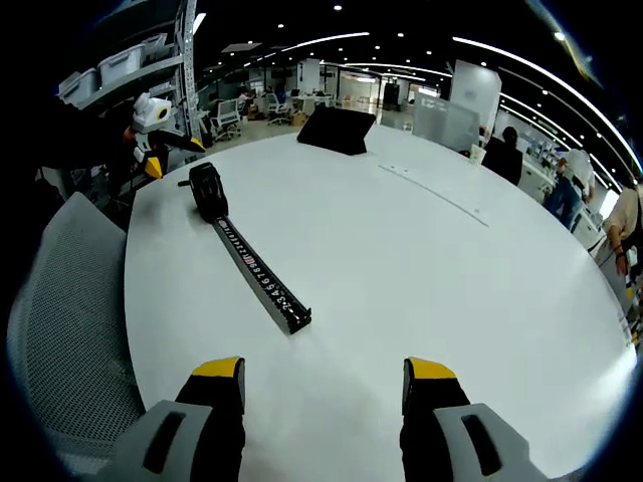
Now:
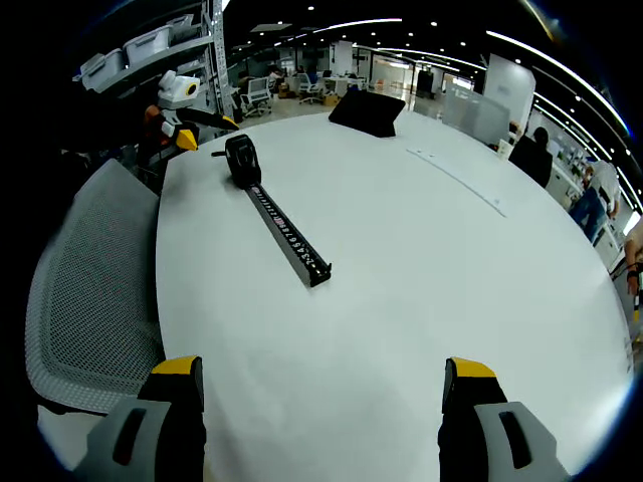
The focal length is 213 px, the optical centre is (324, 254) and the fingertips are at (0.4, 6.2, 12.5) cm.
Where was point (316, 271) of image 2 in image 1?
[294, 316]
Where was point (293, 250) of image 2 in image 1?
[267, 294]
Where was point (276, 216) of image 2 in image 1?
[246, 254]
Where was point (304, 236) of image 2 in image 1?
[278, 276]
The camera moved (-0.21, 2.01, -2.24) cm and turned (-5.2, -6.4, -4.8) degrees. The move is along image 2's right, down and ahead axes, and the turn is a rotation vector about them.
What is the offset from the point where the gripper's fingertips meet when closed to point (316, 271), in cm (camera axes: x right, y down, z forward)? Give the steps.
In image 1: (294, 316)
Lens distortion: too large to triangulate
Depth ≈ 21.6 cm
Right of the camera = (x - centre x) × depth / focal length = (316 - 324) × 21.6 / 213 = -0.8 cm
Down from the camera = (y - centre y) × depth / focal length = (271 - 254) × 21.6 / 213 = 1.7 cm
From the fingertips = (right, down, depth) - fingertips = (-0.8, 1.7, 21.6) - (0.4, 6.2, 12.5) = (-1.2, -4.5, 9.1) cm
Between the fingers? no
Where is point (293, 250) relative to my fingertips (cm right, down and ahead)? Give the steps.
In image 1: (267, 294)
Lens distortion: small
Without the rotation = (267, 294) rotated by (5.2, 6.4, 4.8) degrees = (290, 270)
Parallax in y = 270 - 250 = 20 px
Pixels from centre = 270 - 254 = 16 px
Depth = (focal length × move down - pixels from centre × move ahead) / parallax = (213 × 2.01 - 16 × (-2.24)) / 20 = (428.13 - (-35.84)) / 20 = 463.97 / 20 = 23.2 cm
Right of the camera = (x - centre x) × depth / focal length = (293 - 324) × 23.2 / 213 = -3.4 cm
Down from the camera = (y - centre y) × depth / focal length = (250 - 254) × 23.2 / 213 = -0.4 cm
From the fingertips = (right, down, depth) - fingertips = (-3.4, -0.4, 23.2) - (0.4, 6.2, 12.5) = (-3.8, -6.6, 10.7) cm
Between the fingers? no
